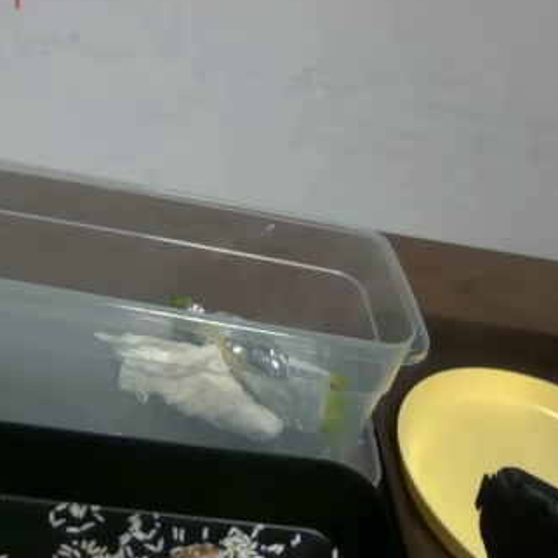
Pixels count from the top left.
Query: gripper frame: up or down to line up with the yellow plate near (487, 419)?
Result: down
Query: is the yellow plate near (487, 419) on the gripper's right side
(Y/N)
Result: Y
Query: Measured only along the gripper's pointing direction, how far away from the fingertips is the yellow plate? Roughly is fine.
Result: 226 mm
